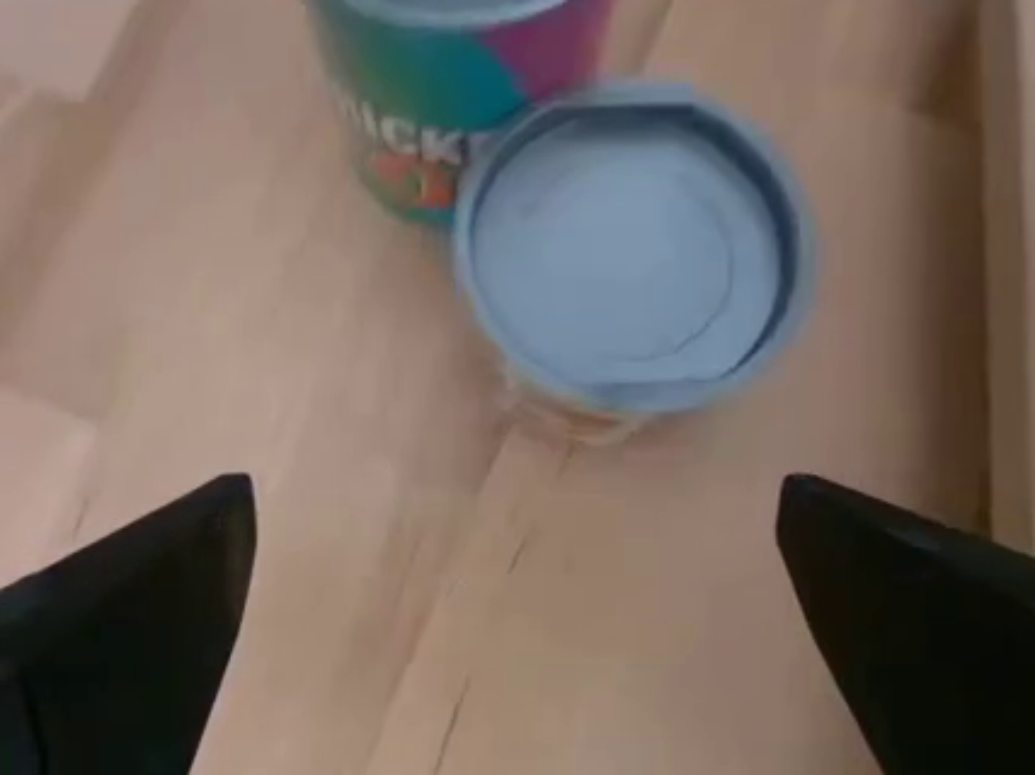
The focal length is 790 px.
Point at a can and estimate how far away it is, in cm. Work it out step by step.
Position in the image: (636, 231)
Opposite edges: (483, 326), (790, 172)
Size in pixels = √((790 - 483)² + (326 - 172)²) = 343 px
Real size ≈ 6.3 cm
Distance from the camera = focal length × real size / size in pixels = 790 × 6.3 / 343 = 14.5 cm
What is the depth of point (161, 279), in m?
0.20
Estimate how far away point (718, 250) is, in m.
0.14
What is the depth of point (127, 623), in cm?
7.2
